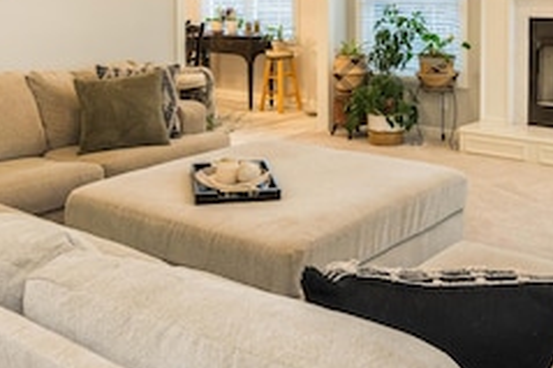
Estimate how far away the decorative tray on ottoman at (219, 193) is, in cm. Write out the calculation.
Endpoints: (190, 184), (276, 179)
Actual size ≈ 34.6 cm
Apparent size = √((276 − 190)² + (184 − 179)²) = 86 px
Focal length ≈ 830 px
Distance from the camera = focal length × actual size / apparent size = 830 × 34.6 / 86 = 333.9 cm
